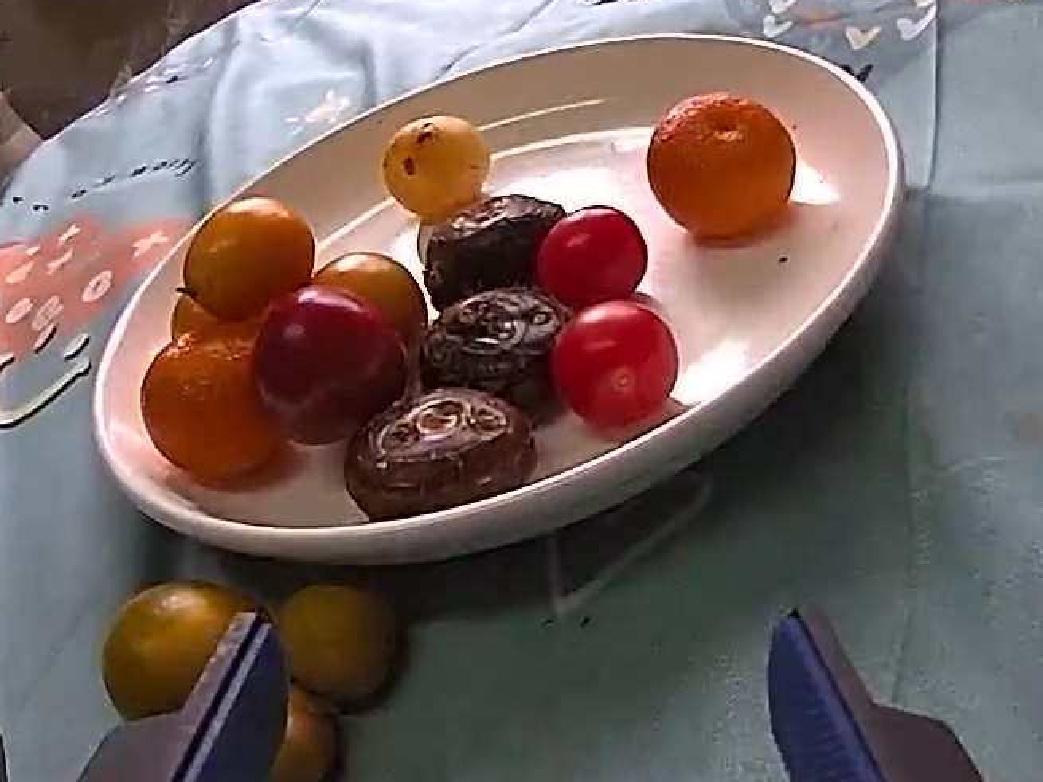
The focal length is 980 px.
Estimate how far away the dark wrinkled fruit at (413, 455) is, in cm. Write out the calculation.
True span ≈ 4.3 cm
Opposite edges: (345, 474), (529, 425)
Apparent span = √((529 − 345)² + (474 − 425)²) = 190 px
Depth = focal length × true span / apparent span = 980 × 4.3 / 190 = 22.2 cm
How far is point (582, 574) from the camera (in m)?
0.213
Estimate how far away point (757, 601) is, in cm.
19.2
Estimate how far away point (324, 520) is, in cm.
24.6
